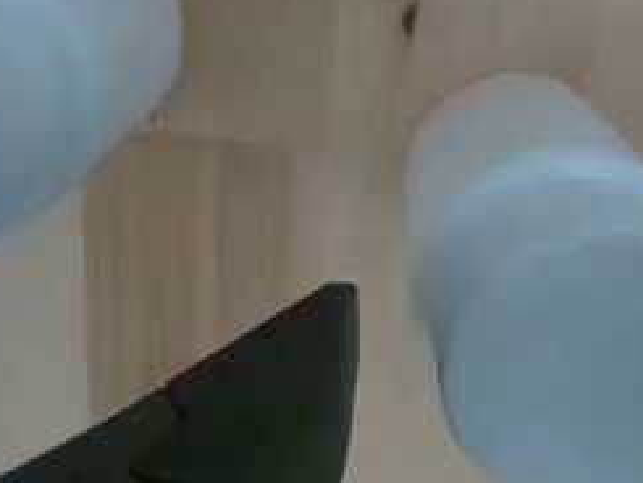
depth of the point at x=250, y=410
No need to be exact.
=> 7 cm
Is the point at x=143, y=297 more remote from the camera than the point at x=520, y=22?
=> yes
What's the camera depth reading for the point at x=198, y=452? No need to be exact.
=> 7 cm
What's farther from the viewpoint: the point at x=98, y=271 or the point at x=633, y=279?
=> the point at x=98, y=271
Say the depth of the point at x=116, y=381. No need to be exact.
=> 18 cm
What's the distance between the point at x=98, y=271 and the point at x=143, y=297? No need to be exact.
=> 1 cm
